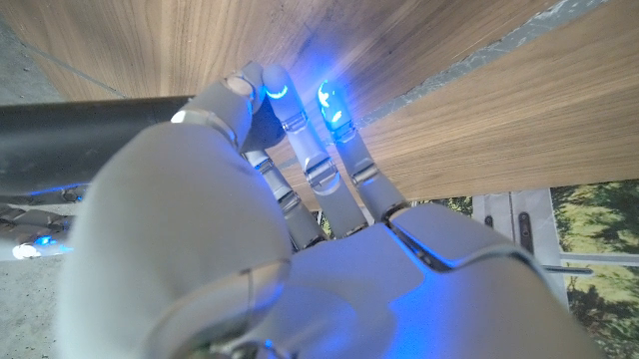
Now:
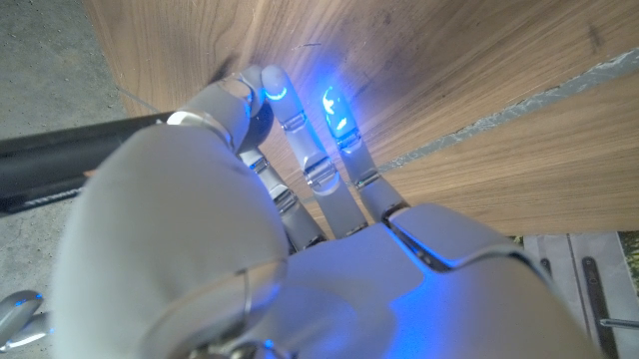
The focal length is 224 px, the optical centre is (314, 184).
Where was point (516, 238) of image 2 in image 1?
[466, 199]
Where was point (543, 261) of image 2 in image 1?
[487, 218]
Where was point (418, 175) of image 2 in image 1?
[374, 140]
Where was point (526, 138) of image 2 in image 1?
[472, 98]
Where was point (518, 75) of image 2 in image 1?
[462, 26]
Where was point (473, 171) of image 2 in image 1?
[425, 134]
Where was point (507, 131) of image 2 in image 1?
[454, 91]
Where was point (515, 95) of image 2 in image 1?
[460, 50]
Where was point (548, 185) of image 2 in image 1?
[493, 147]
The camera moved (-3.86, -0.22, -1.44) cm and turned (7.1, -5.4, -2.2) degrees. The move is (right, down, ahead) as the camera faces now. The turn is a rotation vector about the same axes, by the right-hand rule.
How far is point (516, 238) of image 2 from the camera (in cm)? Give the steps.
In image 1: (466, 199)
Lens distortion: small
With the camera's turn undone = (466, 199) rotated by (-7.1, 5.4, 2.2) degrees = (501, 236)
Shift in x = 501 − 516 = -15 px
Pixels from centre = 501 − 314 = 187 px
Depth = (focal length × move right − pixels from centre × move ahead) / shift = (224 × (-3.86) − 187 × (-1.44)) / (-15) = (-864.64 − (-269.28)) / (-15) = -595.36 / (-15) = 39.7 cm
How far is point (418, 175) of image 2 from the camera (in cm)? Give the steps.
In image 1: (374, 140)
Lens distortion: small
With the camera's turn undone = (374, 140) rotated by (-7.1, 5.4, 2.2) degrees = (397, 170)
Shift in x = 397 − 418 = -21 px
Pixels from centre = 397 − 314 = 83 px
Depth = (focal length × move right − pixels from centre × move ahead) / shift = (224 × (-3.86) − 83 × (-1.44)) / (-21) = (-864.64 − (-119.52)) / (-21) = -745.12 / (-21) = 35.5 cm
